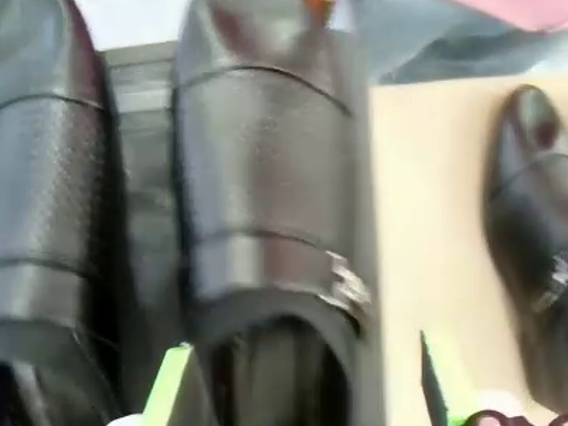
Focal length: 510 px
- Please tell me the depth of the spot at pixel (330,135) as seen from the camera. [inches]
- Around 8.4 in.
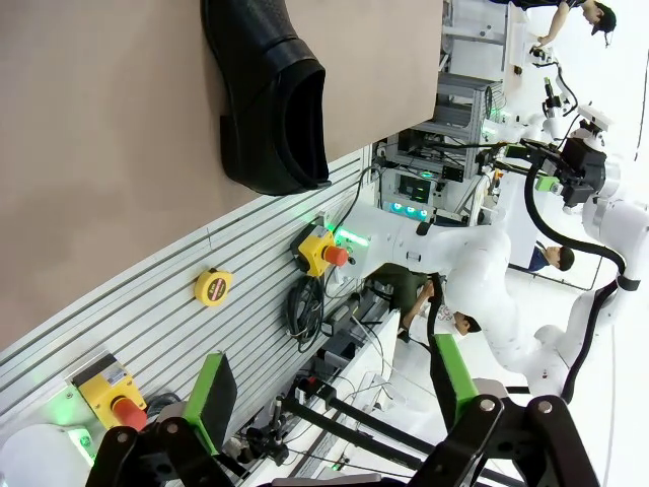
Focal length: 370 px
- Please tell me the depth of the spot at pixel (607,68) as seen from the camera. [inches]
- Around 97.1 in.
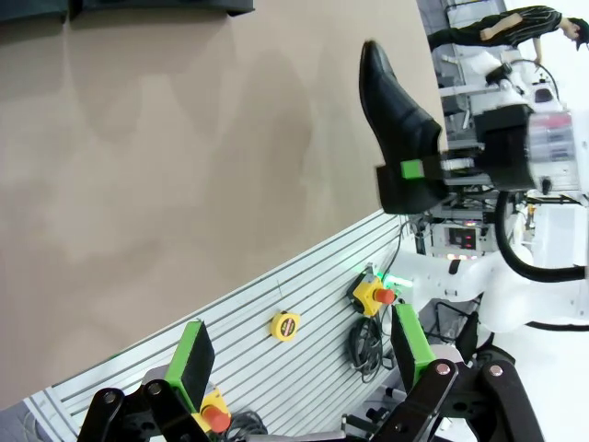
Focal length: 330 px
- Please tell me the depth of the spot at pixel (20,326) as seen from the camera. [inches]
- Around 10.0 in.
